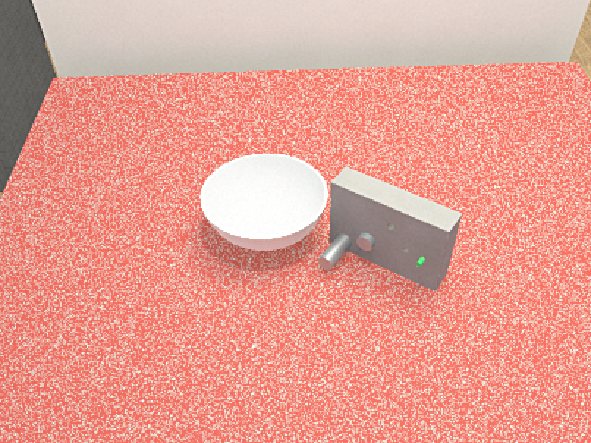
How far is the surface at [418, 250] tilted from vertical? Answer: 0°.
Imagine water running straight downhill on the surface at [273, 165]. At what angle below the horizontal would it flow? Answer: 73°.
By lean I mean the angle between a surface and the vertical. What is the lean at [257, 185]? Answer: 38°.
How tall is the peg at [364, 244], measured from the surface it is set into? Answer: 0.9 cm.
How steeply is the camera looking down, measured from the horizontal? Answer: 44°.
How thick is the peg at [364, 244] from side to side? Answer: 2.1 cm.
